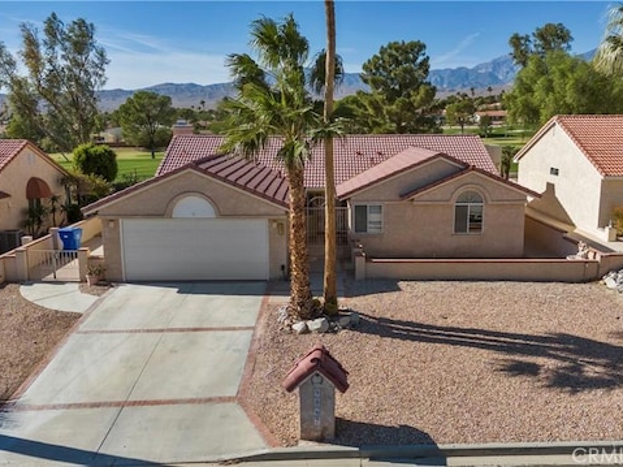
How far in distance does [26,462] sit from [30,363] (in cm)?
426

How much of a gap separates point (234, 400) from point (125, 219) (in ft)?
33.0

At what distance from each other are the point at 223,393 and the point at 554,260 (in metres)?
12.9

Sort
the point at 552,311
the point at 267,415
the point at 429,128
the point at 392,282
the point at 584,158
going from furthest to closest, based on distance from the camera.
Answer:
the point at 429,128 → the point at 584,158 → the point at 392,282 → the point at 552,311 → the point at 267,415

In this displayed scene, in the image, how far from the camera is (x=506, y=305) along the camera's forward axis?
16.8 metres

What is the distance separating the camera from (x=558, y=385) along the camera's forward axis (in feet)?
37.9

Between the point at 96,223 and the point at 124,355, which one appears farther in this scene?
the point at 96,223

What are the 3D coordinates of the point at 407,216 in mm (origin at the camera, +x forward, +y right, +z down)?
(22212, 3778, -664)

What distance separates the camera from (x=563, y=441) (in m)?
9.60

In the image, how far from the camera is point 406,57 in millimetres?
53627

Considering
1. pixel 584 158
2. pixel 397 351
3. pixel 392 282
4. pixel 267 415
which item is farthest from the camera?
pixel 584 158

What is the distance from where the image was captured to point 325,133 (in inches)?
539

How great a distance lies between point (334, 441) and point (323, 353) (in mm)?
1511

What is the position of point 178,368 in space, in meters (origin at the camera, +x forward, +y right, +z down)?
(12.93, -3.01, 3.07)

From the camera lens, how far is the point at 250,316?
16.2 meters

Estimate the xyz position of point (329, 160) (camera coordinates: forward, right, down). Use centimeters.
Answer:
(1432, 46, -184)

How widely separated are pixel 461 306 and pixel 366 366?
5.16 m

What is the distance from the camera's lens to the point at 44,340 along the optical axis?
1467 centimetres

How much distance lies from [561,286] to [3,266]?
18941 millimetres

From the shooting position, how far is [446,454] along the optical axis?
31.2ft

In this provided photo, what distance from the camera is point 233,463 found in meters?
9.48

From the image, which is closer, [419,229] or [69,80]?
[419,229]

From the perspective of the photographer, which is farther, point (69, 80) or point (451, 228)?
point (69, 80)
